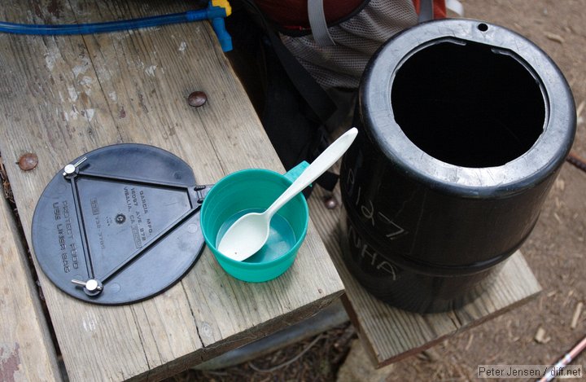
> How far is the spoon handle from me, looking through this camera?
790 mm
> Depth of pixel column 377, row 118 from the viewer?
818 mm
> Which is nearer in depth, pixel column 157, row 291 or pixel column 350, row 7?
Pixel column 157, row 291
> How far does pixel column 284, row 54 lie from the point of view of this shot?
1008 mm
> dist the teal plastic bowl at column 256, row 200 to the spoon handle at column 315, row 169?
92 mm
